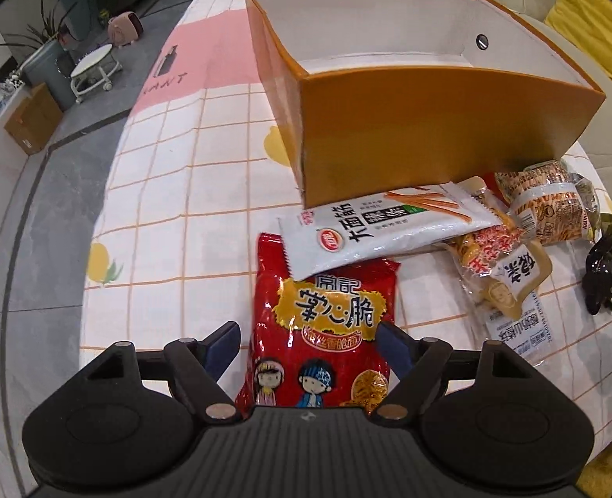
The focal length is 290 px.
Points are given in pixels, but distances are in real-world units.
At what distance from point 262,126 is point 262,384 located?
20.7cm

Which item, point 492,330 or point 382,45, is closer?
point 492,330

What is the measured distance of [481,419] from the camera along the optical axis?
0.049 m

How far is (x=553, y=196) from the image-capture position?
0.496ft

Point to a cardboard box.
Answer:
[29,121]

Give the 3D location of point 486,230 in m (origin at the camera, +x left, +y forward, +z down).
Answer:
(-0.115, 0.161, -0.013)

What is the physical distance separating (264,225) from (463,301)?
14.6 cm

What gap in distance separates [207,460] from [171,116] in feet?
1.002

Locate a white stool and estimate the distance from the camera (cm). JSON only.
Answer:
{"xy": [93, 70], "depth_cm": 89.6}

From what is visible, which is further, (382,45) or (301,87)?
(382,45)

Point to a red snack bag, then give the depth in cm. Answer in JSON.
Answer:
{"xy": [322, 340], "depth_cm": 14.2}

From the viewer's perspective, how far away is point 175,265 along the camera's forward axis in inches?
7.49

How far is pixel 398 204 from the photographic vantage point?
17.8cm

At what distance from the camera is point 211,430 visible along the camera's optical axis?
51 mm

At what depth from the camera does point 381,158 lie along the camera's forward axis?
0.158 meters

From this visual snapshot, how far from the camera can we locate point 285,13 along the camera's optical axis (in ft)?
0.729

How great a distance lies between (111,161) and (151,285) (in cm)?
85.8

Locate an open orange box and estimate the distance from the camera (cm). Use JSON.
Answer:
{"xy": [424, 125], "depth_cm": 13.8}

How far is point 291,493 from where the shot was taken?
3.6cm

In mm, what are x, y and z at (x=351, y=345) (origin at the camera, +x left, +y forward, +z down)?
(-23, 142, 49)

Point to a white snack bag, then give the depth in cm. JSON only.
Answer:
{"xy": [385, 230], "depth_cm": 16.4}

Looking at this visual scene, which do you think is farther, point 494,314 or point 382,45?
point 382,45

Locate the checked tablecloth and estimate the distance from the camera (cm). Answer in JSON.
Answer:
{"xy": [181, 215], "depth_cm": 20.6}
